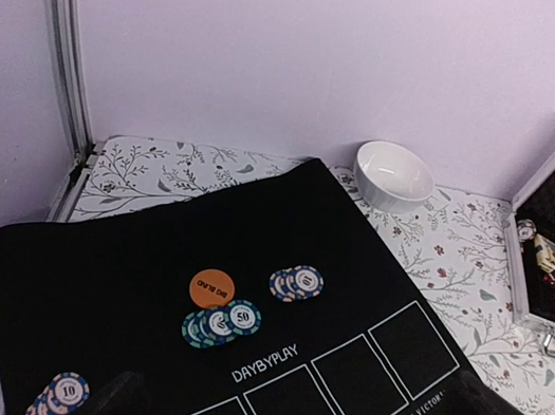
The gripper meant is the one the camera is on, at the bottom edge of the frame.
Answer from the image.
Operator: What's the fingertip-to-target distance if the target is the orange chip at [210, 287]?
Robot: approx 0.294 m
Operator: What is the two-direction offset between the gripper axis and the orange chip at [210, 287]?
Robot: left 0.089 m / down 0.144 m
